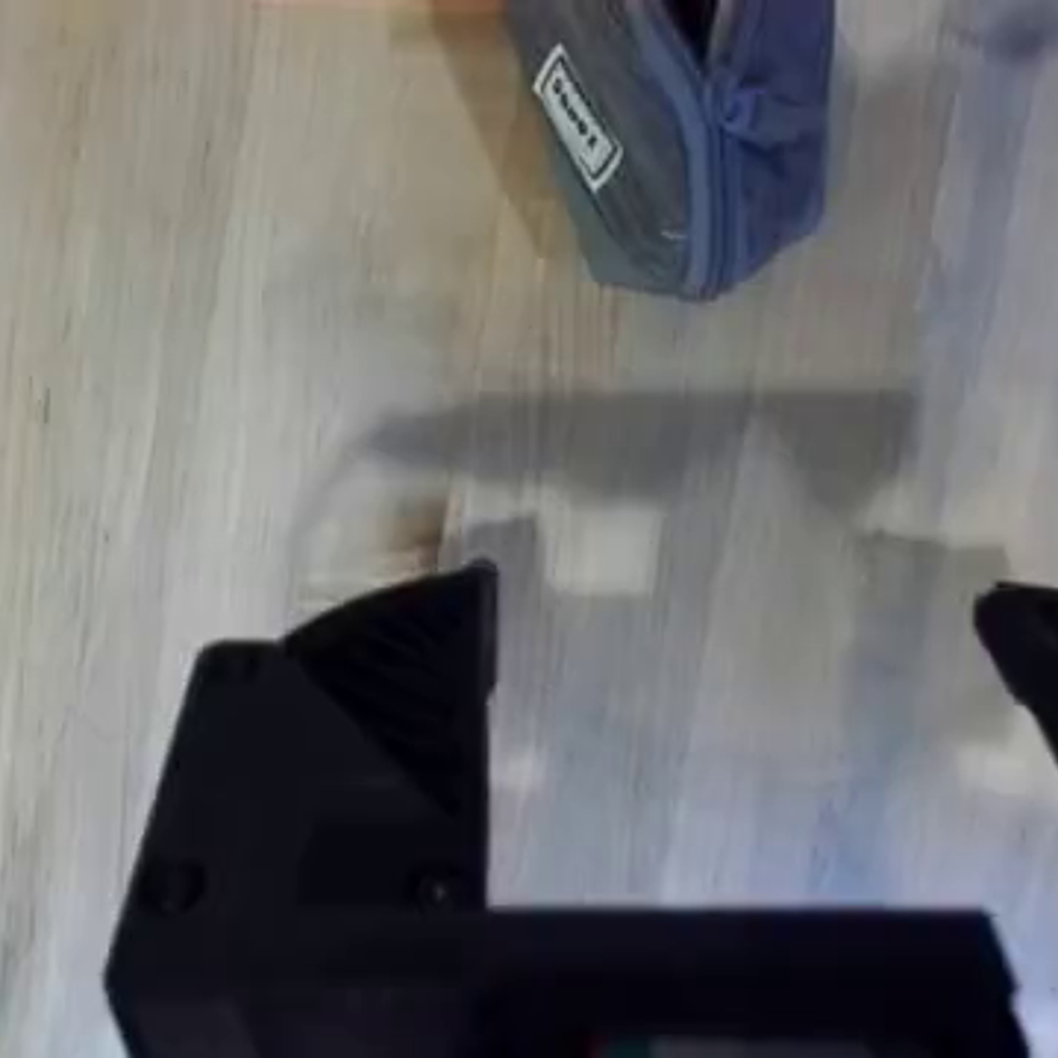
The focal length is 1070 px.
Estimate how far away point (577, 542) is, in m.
0.35
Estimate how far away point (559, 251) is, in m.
0.35
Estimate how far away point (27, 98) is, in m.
0.37
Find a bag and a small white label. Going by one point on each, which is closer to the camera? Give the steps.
Bag: at (680, 83), depth ≈ 26.2 cm
Small white label: at (598, 151), depth ≈ 31.0 cm
Depths: 26.2 < 31.0
Closer to the camera: bag
